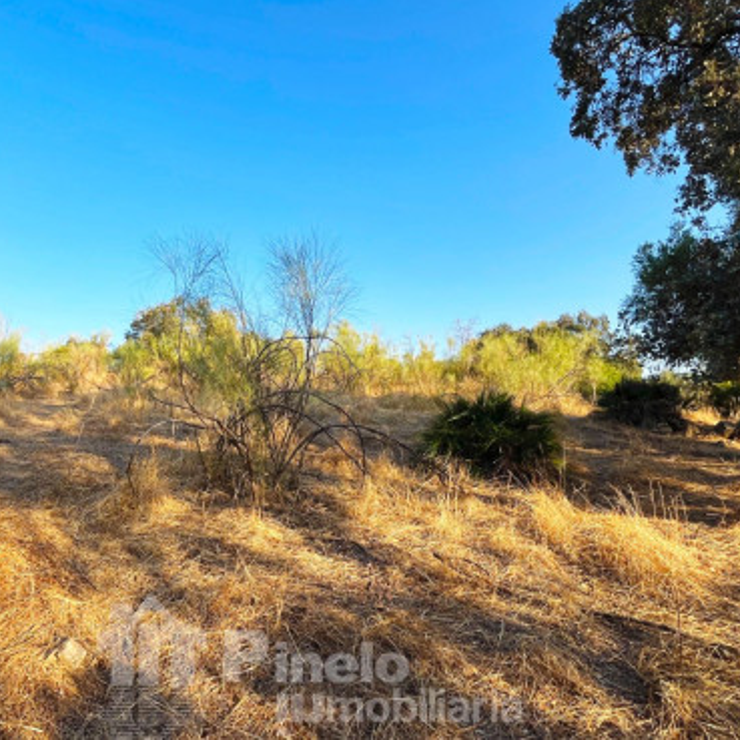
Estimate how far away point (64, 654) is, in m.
1.845
